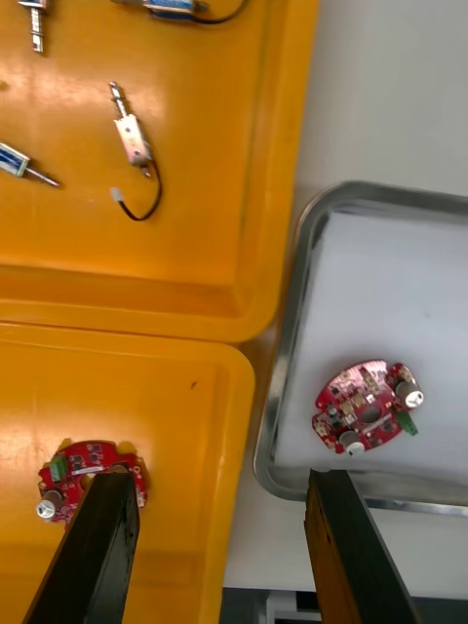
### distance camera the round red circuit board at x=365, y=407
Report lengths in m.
0.313 m

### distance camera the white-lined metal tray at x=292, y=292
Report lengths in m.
0.272 m

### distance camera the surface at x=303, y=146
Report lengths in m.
0.272 m

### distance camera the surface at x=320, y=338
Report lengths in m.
0.308 m

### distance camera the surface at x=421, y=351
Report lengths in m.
0.314 m

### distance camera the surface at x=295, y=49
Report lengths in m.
0.197 m

